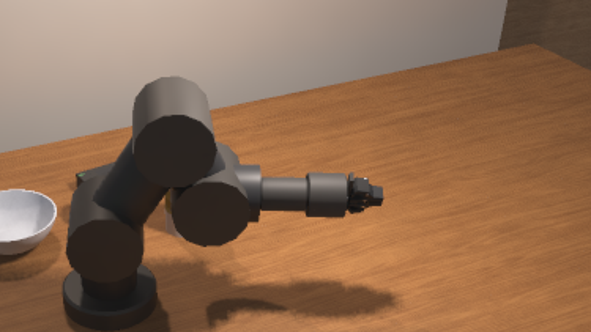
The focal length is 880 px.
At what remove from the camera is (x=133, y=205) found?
113.7 centimetres

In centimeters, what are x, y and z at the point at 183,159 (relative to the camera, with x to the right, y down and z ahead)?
(-14.0, -0.8, 109.7)

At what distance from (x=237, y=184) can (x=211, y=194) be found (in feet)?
0.12

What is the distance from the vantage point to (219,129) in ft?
5.74

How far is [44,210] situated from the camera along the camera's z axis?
140.0cm

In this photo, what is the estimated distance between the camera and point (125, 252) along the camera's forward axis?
1.15 meters

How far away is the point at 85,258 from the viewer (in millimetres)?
1147

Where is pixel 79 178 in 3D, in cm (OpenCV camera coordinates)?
(-37.6, 2.1, 150.4)

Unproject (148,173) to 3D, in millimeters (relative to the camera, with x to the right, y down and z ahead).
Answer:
(-184, 10, 1099)

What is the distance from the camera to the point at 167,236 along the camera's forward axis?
4.646 feet

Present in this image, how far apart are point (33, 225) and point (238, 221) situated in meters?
0.42

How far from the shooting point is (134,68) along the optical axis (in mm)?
1825

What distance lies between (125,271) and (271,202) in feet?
0.72

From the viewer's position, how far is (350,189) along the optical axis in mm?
1211

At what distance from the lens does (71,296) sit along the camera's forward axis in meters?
1.21
